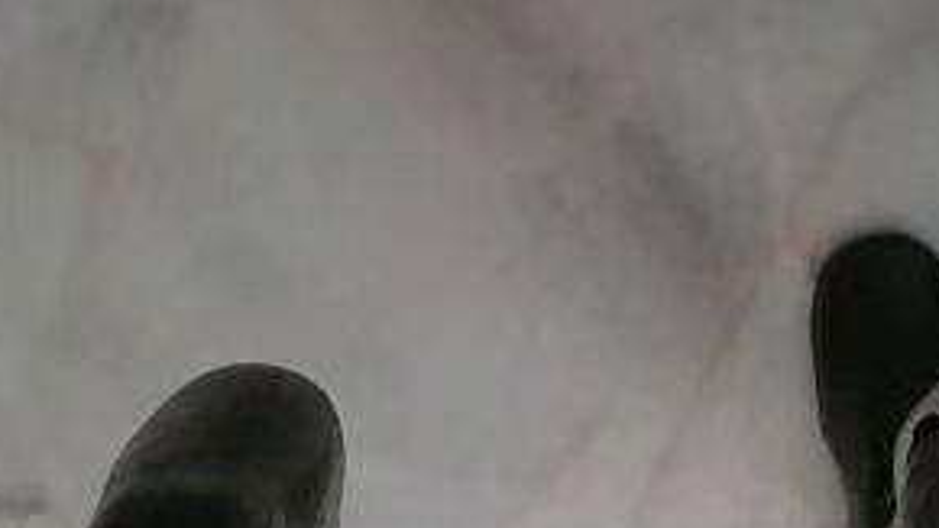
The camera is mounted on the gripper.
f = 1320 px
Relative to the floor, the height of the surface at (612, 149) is 0.0 cm.
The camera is 64.0 cm above the floor.
